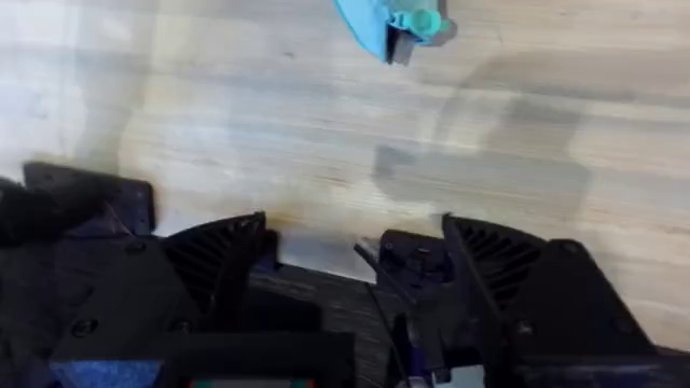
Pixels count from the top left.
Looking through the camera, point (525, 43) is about 35 cm away.
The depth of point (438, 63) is 37 cm.
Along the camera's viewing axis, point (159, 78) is 45 cm out.
